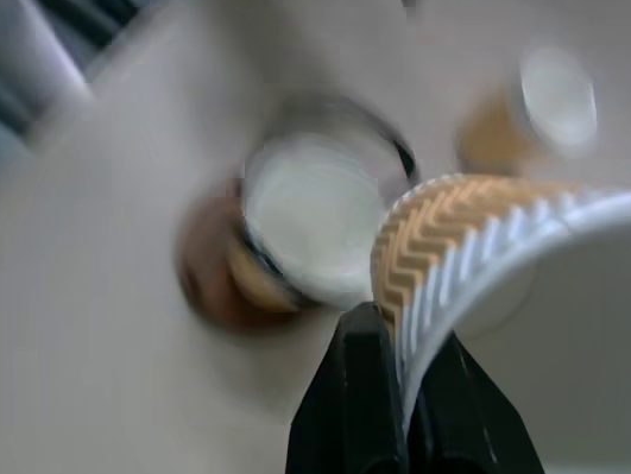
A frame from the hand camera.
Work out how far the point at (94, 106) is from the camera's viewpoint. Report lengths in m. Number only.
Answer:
0.287
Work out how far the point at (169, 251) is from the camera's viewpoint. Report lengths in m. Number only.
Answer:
0.285
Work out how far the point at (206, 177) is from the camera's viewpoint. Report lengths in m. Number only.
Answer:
0.304
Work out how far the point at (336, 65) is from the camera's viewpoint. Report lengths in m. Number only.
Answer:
0.363
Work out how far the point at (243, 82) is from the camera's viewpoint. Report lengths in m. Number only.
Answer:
0.329
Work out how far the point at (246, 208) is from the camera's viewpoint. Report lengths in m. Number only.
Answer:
0.212
